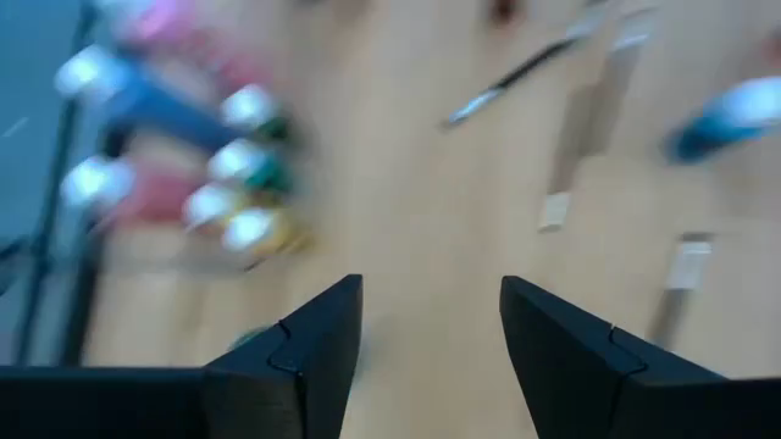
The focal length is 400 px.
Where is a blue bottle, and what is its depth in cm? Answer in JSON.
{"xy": [741, 115], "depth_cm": 25.1}
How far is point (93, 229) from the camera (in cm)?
45.7
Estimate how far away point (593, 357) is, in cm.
6.4
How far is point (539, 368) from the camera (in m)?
0.083
